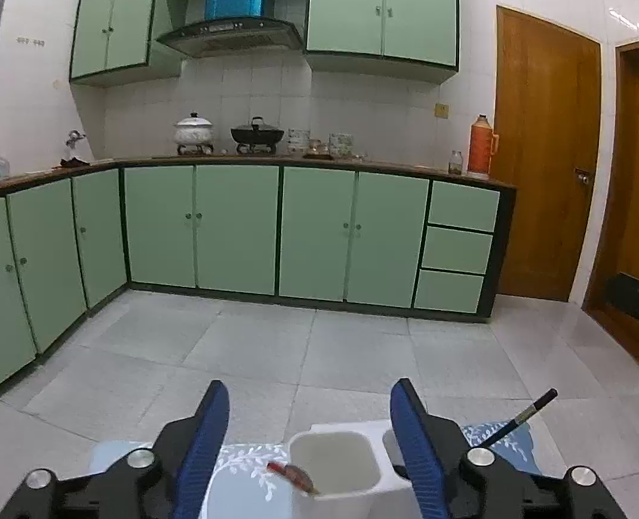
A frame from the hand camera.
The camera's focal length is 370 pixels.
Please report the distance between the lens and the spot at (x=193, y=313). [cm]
That's 182.7 cm.
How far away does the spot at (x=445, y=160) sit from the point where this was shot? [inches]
Its depth is about 86.4 in.
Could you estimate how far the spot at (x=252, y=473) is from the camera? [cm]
36.3 cm or so.
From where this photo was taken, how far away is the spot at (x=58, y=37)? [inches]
Depth: 61.1 in.
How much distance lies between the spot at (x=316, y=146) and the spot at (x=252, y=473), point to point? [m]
That's roughly 1.743 m.
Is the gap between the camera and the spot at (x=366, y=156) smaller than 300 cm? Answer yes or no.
yes
